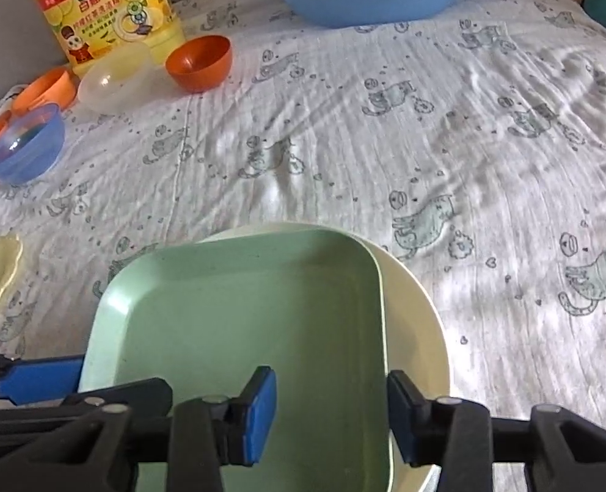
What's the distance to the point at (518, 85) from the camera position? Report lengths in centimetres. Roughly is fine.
31 cm

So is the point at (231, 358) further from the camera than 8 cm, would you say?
yes

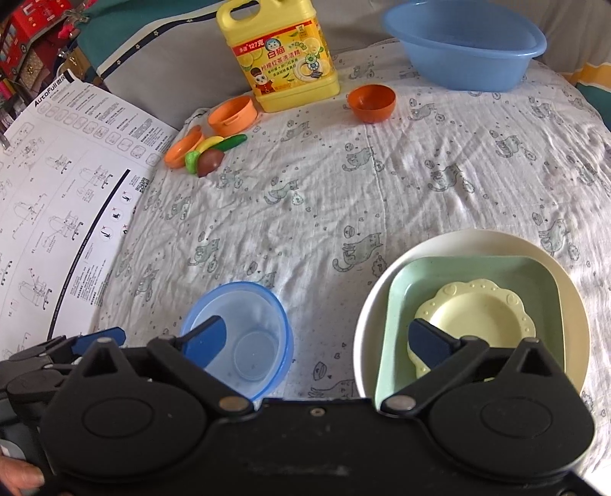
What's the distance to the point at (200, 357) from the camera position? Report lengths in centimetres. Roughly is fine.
10 cm

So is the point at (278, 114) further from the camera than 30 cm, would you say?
yes

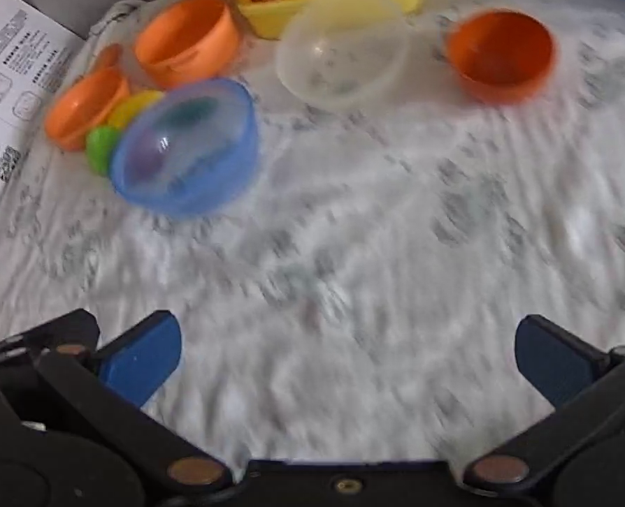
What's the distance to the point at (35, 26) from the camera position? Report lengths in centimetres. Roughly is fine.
59 cm

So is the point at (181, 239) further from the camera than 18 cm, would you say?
yes

